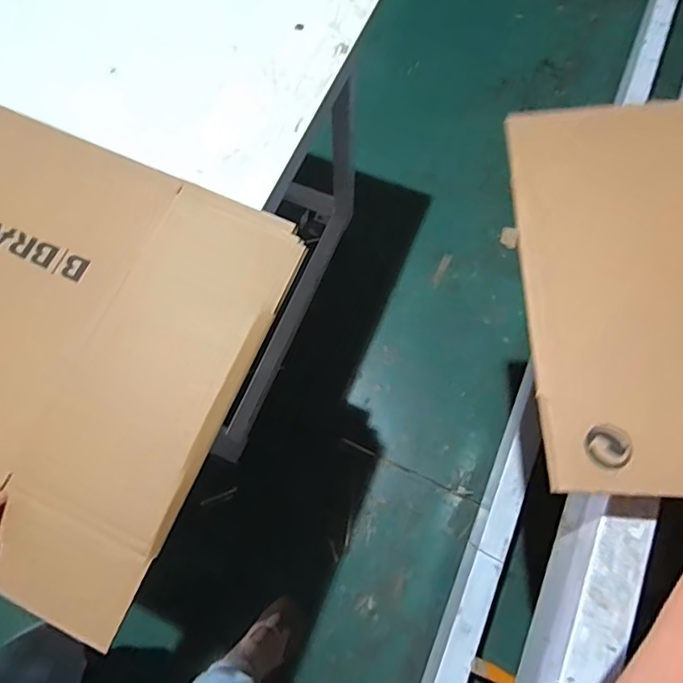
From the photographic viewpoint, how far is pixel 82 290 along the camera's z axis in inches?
26.46

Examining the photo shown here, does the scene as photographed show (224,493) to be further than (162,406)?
Yes

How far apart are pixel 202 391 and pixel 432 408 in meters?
0.75

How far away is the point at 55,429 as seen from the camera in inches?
26.30

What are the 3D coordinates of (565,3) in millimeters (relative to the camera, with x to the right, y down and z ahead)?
(768, -1154, 1726)

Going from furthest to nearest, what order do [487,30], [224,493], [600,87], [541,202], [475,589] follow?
[487,30]
[600,87]
[224,493]
[475,589]
[541,202]

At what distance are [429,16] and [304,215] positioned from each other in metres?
1.14

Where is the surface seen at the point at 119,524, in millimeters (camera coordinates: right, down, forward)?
(-293, 238, 725)

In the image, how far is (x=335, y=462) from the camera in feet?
4.38

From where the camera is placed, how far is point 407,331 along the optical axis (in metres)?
1.42

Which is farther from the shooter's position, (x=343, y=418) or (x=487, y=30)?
(x=487, y=30)

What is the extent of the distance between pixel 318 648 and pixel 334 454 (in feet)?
1.34

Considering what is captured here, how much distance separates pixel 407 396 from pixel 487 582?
0.46 metres

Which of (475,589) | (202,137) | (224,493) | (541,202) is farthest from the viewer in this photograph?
(224,493)

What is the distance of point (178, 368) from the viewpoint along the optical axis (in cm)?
76.4

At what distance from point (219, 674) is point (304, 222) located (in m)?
1.02

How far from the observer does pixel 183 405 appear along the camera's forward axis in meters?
0.77

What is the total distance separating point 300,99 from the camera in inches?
32.07

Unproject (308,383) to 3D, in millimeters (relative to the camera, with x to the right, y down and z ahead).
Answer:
(-87, 106, 1417)

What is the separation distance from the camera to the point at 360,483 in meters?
1.31

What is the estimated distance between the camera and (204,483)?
51.65 inches

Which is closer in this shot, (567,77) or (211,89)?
(211,89)

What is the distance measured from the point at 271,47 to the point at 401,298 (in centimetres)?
74.9
